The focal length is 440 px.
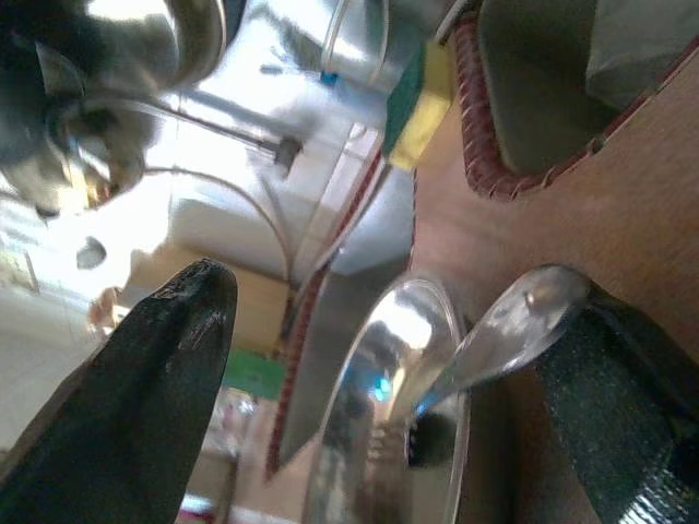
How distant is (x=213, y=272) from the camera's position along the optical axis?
0.091m

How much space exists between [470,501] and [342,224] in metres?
0.551

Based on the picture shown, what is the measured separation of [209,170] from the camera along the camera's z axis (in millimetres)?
682

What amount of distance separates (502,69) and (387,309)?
0.722 feet

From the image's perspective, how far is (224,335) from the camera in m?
0.091

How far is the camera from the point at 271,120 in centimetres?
60.3

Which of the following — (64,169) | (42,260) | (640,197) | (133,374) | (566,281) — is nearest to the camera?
(133,374)

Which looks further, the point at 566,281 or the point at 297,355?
the point at 297,355

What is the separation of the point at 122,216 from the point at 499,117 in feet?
2.371

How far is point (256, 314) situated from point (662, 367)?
720 millimetres

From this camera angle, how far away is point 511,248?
0.163 m

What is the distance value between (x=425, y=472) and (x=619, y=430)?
12.0 cm

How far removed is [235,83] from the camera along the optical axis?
1.871 ft

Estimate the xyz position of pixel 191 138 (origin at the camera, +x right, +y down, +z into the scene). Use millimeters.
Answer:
(-230, -179, 643)

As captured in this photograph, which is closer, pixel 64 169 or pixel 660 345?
pixel 660 345

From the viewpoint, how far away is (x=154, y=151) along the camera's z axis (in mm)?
667

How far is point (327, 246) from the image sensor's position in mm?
710

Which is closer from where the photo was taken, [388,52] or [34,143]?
[388,52]

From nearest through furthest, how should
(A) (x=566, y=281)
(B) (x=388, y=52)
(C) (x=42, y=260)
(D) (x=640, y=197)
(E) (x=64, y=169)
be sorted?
1. (A) (x=566, y=281)
2. (D) (x=640, y=197)
3. (B) (x=388, y=52)
4. (E) (x=64, y=169)
5. (C) (x=42, y=260)

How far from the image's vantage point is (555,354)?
8.5 centimetres

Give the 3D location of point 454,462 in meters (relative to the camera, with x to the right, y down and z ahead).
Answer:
(0.025, 0.047, 0.103)

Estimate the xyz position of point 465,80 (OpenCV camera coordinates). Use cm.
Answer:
(8.2, -12.6, 30.6)

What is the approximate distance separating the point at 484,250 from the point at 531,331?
109 millimetres
